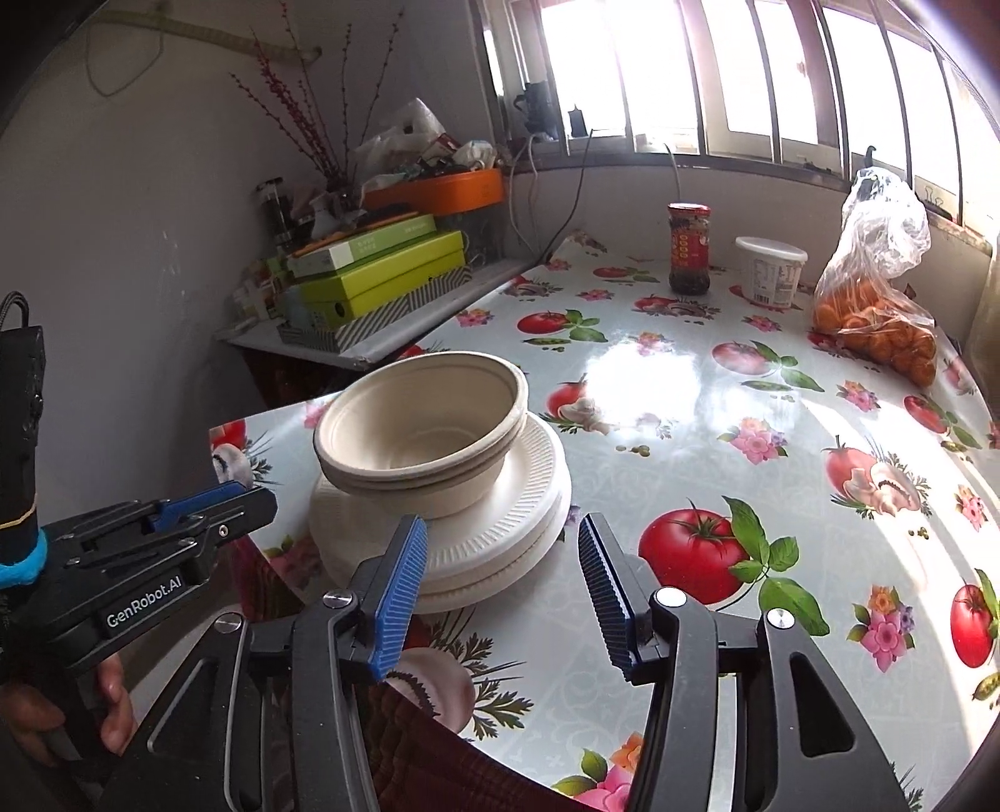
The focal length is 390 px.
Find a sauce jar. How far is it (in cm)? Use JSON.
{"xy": [689, 218], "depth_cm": 43.8}
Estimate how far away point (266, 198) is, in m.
0.827
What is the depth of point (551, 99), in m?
0.576
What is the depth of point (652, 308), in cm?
47.5
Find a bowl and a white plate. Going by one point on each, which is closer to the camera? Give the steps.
Bowl: pixel (418, 418), depth ≈ 27.6 cm
White plate: pixel (349, 528), depth ≈ 22.5 cm
Compare the depths: 22.5 < 27.6
Closer: white plate
